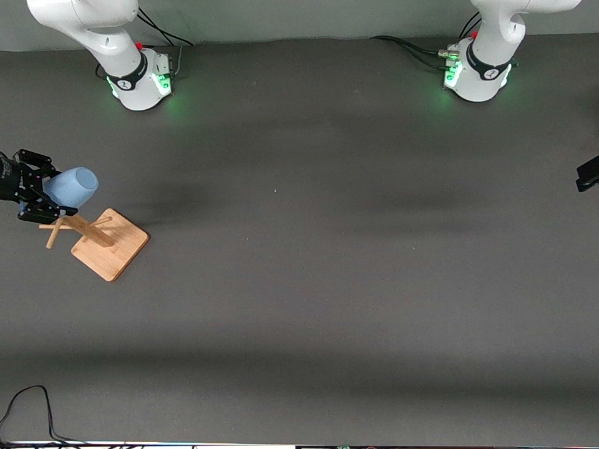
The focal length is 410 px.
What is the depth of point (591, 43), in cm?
128.4
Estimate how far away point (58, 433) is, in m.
0.958
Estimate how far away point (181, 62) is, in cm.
131.8
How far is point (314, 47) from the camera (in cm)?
131.5
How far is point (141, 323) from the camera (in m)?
1.030
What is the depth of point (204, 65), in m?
1.318
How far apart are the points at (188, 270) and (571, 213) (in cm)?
103.2
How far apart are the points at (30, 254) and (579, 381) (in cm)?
142.8
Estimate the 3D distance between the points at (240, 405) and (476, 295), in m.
0.638
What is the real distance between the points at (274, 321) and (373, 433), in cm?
34.1
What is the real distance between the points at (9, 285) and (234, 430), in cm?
71.8
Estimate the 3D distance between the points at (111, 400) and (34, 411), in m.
0.185
